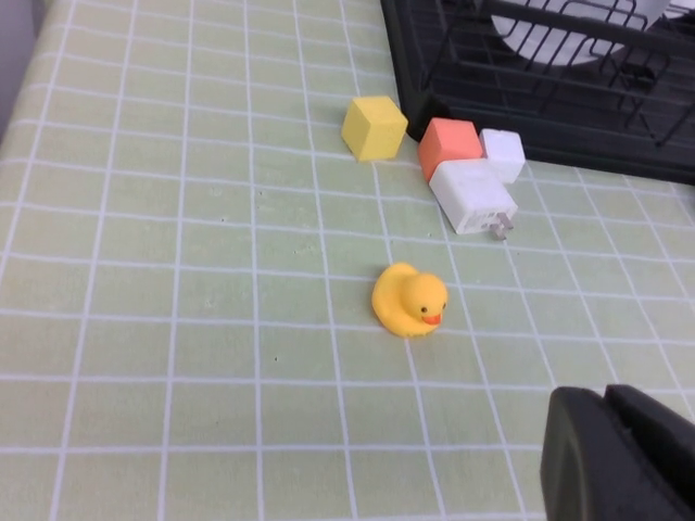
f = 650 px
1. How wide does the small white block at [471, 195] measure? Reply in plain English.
The small white block at [471, 195] is approximately 4.7cm in width.
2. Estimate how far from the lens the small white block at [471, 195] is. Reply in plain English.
The camera sees the small white block at [471, 195] at a depth of 48.5cm.
